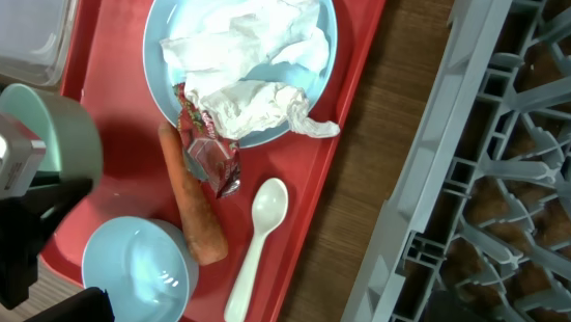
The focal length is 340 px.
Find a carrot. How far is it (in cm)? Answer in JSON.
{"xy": [201, 227], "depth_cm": 31.0}
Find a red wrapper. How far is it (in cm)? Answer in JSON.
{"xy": [212, 151], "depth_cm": 30.3}
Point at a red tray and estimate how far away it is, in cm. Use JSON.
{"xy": [105, 78], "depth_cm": 36.4}
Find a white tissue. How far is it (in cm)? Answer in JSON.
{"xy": [254, 104], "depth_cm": 28.4}
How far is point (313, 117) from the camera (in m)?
0.304
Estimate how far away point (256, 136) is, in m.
0.302
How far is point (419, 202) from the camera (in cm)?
19.9
